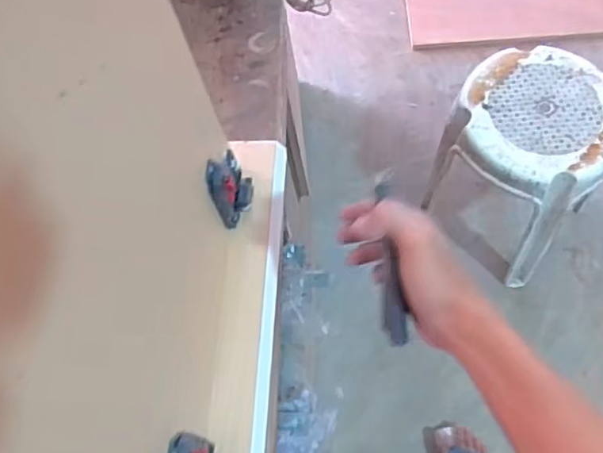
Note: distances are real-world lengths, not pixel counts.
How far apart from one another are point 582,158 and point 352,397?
2.310 ft

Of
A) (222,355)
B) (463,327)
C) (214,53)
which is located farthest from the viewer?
(214,53)

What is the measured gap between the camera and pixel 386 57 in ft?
5.640

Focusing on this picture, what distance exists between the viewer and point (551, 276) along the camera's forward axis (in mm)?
1433

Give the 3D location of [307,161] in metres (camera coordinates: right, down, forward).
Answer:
(0.016, -0.181, 1.671)

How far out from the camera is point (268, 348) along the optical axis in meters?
0.588

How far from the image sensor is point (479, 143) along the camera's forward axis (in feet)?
3.698

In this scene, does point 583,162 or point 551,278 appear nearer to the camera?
point 583,162

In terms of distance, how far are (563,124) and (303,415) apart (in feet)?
2.363

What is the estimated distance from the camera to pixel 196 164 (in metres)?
0.538

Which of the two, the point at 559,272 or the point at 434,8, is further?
the point at 434,8

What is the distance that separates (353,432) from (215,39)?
3.082ft

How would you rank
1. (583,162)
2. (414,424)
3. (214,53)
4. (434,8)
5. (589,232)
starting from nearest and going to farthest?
(214,53), (583,162), (414,424), (589,232), (434,8)

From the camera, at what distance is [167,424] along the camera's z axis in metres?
0.511

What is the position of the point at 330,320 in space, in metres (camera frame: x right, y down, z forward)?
(0.067, 0.212, 1.389)

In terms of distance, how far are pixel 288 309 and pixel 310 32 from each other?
111.8 cm

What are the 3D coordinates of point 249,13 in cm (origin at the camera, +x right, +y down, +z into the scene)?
(-7.0, -28.3, 79.1)

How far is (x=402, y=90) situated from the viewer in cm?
170.7

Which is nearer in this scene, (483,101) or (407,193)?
(483,101)

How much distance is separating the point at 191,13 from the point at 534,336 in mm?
1027

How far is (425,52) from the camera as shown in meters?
1.839

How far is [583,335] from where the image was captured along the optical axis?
1.380 metres

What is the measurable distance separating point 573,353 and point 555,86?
599mm
